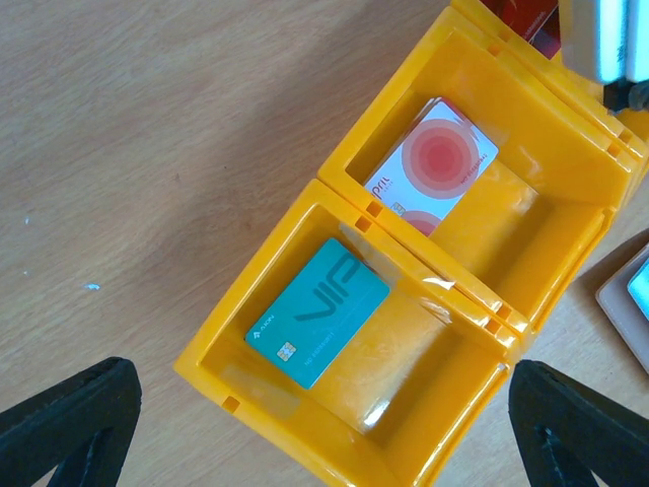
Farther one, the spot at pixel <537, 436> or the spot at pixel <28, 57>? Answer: the spot at pixel <28, 57>
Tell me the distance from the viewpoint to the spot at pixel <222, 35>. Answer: approximately 0.276 meters
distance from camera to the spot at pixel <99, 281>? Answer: approximately 0.263 meters
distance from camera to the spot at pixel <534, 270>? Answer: approximately 0.268 meters
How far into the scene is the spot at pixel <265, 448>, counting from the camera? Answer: approximately 0.272 meters
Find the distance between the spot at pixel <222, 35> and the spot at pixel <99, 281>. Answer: approximately 0.189 meters
